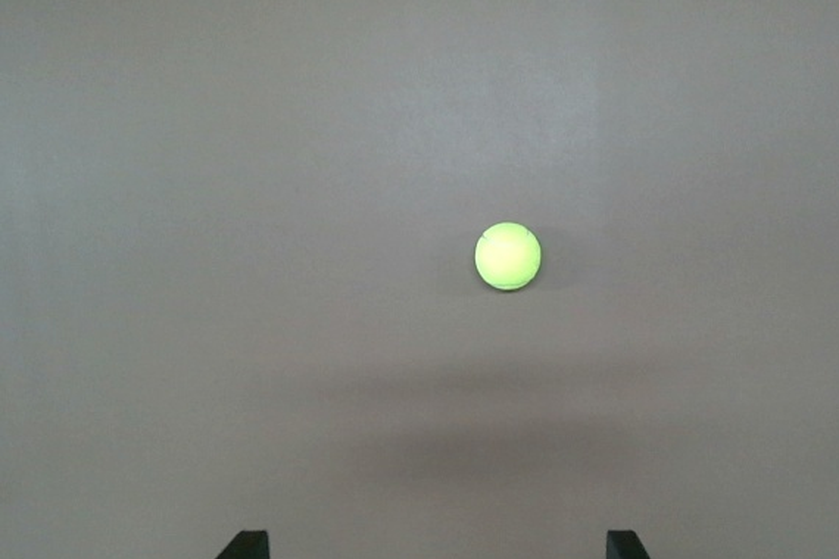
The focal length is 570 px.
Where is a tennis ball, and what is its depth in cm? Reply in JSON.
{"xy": [508, 252], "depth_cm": 55.5}
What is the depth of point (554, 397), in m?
0.610
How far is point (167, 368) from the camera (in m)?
0.619
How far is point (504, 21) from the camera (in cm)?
55.3
